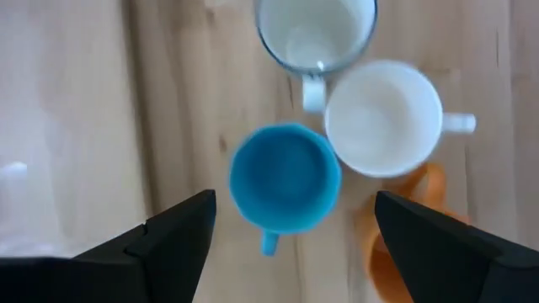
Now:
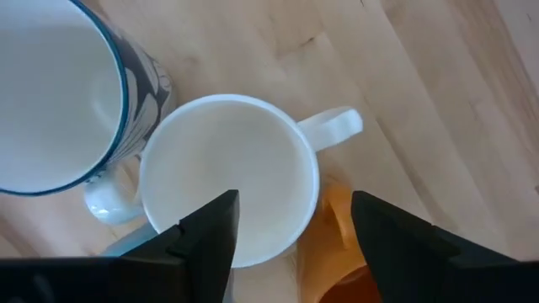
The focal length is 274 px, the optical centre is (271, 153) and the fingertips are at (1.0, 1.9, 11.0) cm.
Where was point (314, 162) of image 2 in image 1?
[437, 136]
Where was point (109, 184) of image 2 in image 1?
[322, 85]
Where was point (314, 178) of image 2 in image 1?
[431, 145]
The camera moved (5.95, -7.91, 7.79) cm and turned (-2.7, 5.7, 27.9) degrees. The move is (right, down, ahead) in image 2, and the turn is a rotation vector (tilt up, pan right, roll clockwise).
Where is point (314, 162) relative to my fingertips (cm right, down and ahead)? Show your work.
In image 1: (437, 136)
Lens distortion: small
Without the rotation = (437, 136) rotated by (2.7, -5.7, -27.9) degrees = (376, 58)
Disparity in y = 58 − 162 = -104 px
Pixels from centre = 58 − 153 = -95 px
Depth = (focal length × move down − pixels from centre × move ahead) ÷ disparity = (274 × (-7.91) − (-95) × 7.79) ÷ (-104) = (-2167.34 − (-740.05)) ÷ (-104) = -1427.29 ÷ (-104) = 13.7 cm
Right of the camera = (x − centre x) × depth ÷ focal length = (314 − 271) × 13.7 ÷ 274 = 2.1 cm
Down from the camera = (y − centre y) × depth ÷ focal length = (162 − 153) × 13.7 ÷ 274 = 0.5 cm
From the fingertips = (right, down, depth) − fingertips = (2.1, 0.5, 13.7) − (1.0, 1.9, 11.0) = (1.1, -1.4, 2.7) cm
Between the fingers? no
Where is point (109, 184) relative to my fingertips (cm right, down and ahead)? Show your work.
In image 1: (322, 85)
Lens distortion: small
Without the rotation = (322, 85) rotated by (2.7, -5.7, -27.9) degrees = (255, 62)
Disparity in x = 255 − 109 = 146 px
Pixels from centre = 255 − 271 = -16 px
Depth = (focal length × move right − pixels from centre × move ahead) ÷ disparity = (274 × 5.95 − (-16) × 7.79) ÷ 146 = (1630.3 − (-124.64)) ÷ 146 = 1754.94 ÷ 146 = 12.0 cm
Right of the camera = (x − centre x) × depth ÷ focal length = (109 − 271) × 12.0 ÷ 274 = -7.1 cm
Down from the camera = (y − centre y) × depth ÷ focal length = (184 − 153) × 12.0 ÷ 274 = 1.4 cm
From the fingertips = (right, down, depth) − fingertips = (-7.1, 1.4, 12.0) − (1.0, 1.9, 11.0) = (-8.1, -0.5, 1.0) cm
Between the fingers? no
